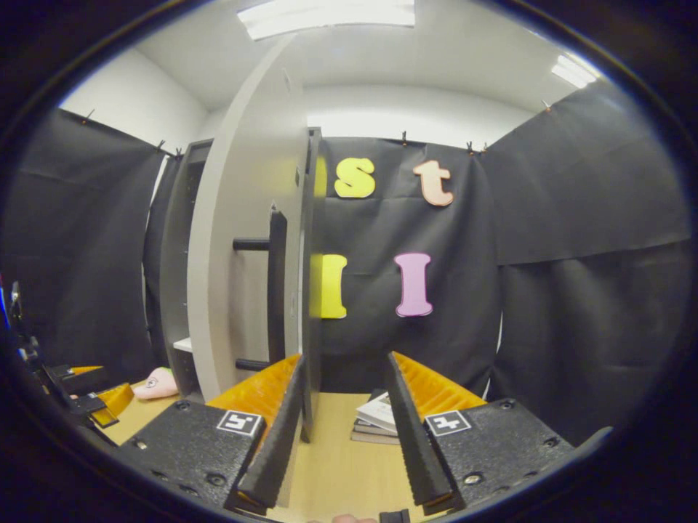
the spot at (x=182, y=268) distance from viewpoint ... 451mm
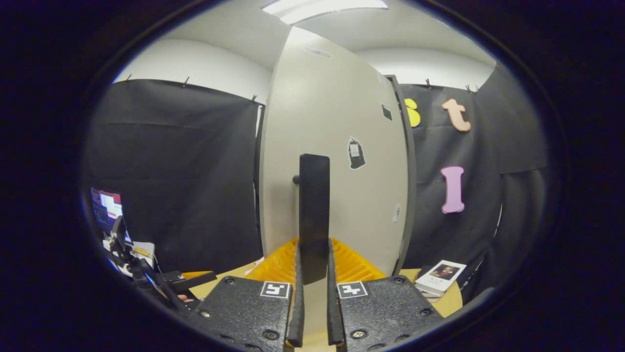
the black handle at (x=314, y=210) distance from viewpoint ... 121mm
